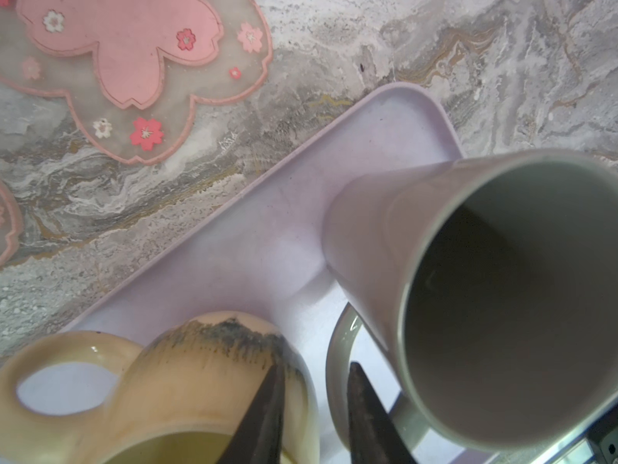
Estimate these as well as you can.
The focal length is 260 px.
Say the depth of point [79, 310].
Point [79, 310] sits about 0.166 m away.
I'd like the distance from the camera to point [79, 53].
The camera is 0.144 m from point [79, 53].
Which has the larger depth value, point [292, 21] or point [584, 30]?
The more distant is point [584, 30].
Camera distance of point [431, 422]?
That's 0.067 m.
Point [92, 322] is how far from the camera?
0.164 m, roughly.
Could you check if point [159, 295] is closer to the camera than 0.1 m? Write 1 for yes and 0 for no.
0
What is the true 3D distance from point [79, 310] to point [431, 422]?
Just about 0.200 m.
